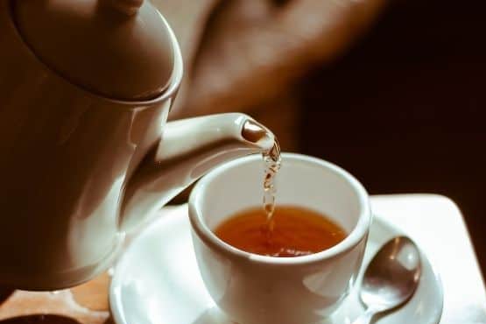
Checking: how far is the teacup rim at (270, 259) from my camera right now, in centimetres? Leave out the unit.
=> 47.1
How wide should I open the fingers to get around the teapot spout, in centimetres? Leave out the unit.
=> 2.6
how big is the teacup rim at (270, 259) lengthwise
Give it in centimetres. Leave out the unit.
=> 8.1
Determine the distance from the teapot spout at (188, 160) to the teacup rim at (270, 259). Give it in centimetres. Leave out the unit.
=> 5.8
